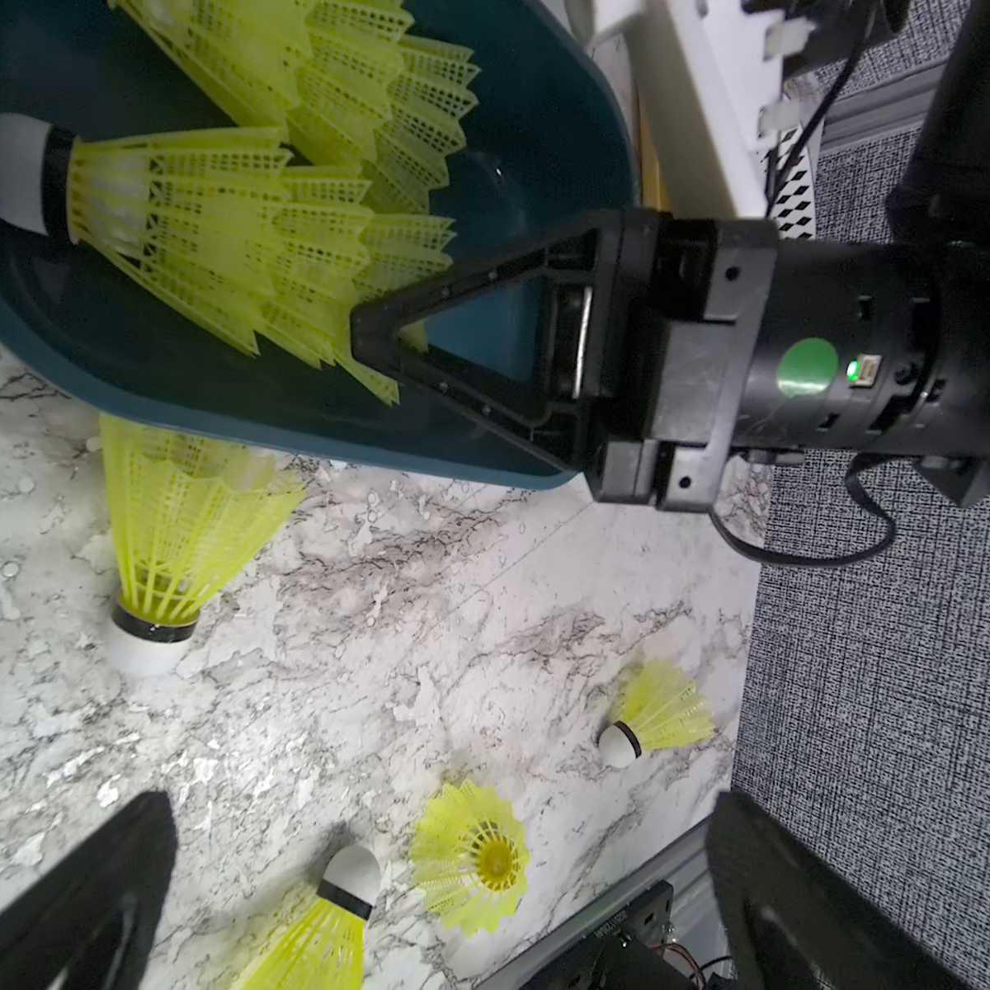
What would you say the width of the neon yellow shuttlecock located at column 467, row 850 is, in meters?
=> Around 0.067 m
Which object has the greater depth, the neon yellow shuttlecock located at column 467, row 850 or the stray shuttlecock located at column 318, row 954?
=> The neon yellow shuttlecock
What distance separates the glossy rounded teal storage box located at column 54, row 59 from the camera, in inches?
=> Around 6.3 in
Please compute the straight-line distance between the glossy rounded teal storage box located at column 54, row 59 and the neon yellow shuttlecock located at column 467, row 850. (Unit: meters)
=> Around 0.362 m
